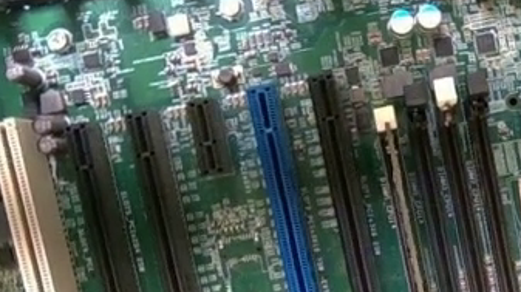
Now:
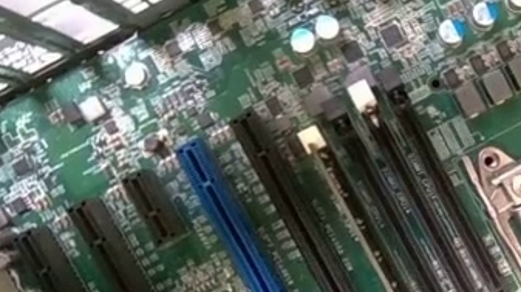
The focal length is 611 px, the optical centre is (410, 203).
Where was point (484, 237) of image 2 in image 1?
[516, 261]
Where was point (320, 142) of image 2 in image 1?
[393, 124]
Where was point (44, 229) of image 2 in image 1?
[95, 126]
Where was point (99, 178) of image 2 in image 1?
[164, 94]
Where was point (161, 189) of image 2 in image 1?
[221, 122]
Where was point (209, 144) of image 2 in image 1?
[280, 93]
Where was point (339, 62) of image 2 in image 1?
[428, 53]
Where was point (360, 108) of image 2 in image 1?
[439, 103]
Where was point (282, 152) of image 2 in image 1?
[347, 122]
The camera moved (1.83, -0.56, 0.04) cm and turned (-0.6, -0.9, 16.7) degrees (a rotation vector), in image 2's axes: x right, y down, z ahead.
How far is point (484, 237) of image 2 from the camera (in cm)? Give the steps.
Same point in image 1: (516, 261)
Lens distortion: small
Without the rotation = (516, 261) rotated by (0.6, 0.9, -16.7) degrees = (537, 220)
Disparity in x = 537 - 484 = 53 px
Pixels from centre = 537 - 410 = 127 px
Depth = (focal length * move right - pixels from centre * move ahead) / disparity = (611 * 1.83 - 127 * 0.04) / 53 = (1118.13 - 5.08) / 53 = 1113.05 / 53 = 21.0 cm
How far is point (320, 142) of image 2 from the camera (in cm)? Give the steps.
Same point in image 1: (393, 124)
Lens distortion: small
Without the rotation = (393, 124) rotated by (0.6, 0.9, -16.7) degrees = (380, 124)
Disparity in x = 380 - 320 = 60 px
Pixels from centre = 380 - 410 = -30 px
Depth = (focal length * move right - pixels from centre * move ahead) / disparity = (611 * 1.83 - (-30) * 0.04) / 60 = (1118.13 - (-1.2)) / 60 = 1119.33 / 60 = 18.7 cm
